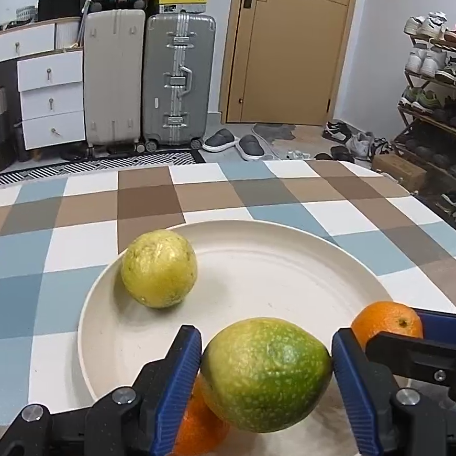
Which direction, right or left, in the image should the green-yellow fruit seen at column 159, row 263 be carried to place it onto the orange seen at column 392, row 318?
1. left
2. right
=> 2. right
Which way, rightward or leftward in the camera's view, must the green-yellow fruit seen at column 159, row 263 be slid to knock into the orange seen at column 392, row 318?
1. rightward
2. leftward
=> 1. rightward
